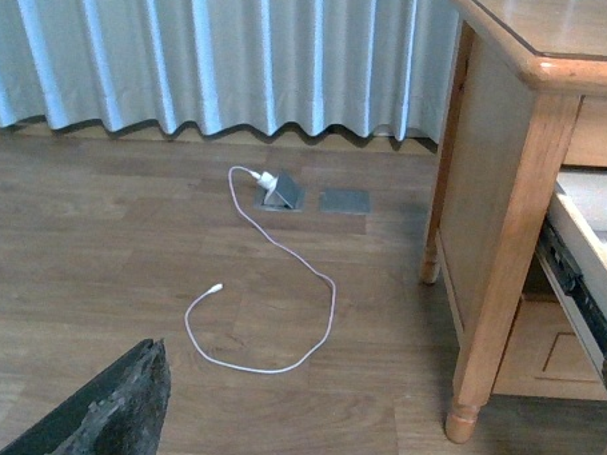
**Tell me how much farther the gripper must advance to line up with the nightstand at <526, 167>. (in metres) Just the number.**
0.366

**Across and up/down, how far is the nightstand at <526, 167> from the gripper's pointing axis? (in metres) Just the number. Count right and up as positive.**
(0.169, -0.098)

